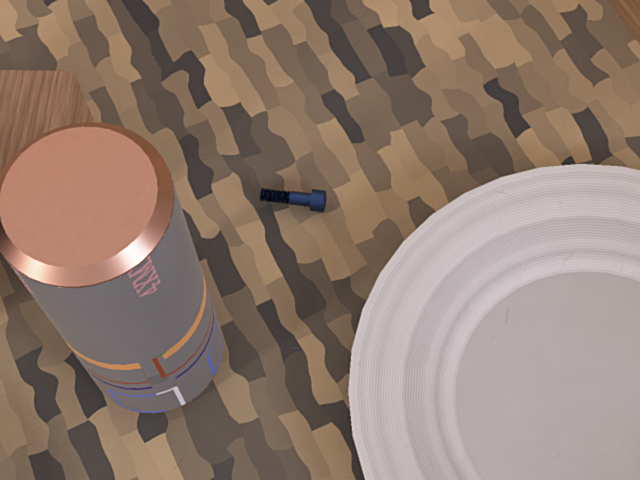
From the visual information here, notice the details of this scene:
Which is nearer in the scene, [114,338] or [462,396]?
[114,338]

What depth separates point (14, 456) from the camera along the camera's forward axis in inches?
15.91

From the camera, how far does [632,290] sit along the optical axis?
0.42 metres

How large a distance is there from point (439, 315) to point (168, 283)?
133mm

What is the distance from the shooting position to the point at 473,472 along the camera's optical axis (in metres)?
0.39

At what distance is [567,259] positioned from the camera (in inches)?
16.76

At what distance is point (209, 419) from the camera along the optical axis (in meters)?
0.41

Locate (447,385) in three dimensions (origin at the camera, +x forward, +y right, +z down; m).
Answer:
(0.405, 0.049, 0.056)

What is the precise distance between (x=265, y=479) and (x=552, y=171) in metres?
0.17

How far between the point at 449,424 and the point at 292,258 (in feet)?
0.31

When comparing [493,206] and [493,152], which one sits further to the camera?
[493,152]

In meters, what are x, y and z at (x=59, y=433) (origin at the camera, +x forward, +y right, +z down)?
(0.407, -0.100, 0.075)

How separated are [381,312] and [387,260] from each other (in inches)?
1.37

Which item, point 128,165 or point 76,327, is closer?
point 128,165

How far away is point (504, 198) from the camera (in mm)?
426

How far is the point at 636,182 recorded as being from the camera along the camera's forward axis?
0.43 metres

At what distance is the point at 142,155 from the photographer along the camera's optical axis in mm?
304
